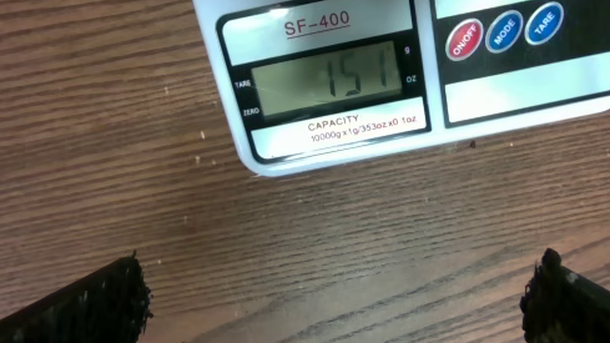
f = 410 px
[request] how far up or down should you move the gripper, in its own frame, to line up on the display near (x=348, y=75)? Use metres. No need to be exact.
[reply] Up 0.03 m
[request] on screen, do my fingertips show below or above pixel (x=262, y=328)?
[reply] Above
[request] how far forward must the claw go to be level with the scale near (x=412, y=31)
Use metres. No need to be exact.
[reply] 0.07 m
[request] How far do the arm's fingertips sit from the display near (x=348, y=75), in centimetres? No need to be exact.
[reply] 8 cm
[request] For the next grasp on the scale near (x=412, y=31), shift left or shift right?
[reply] Right
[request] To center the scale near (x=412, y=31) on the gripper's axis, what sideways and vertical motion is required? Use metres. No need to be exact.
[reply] Right 0.02 m and up 0.04 m
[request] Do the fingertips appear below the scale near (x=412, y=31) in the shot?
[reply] Yes
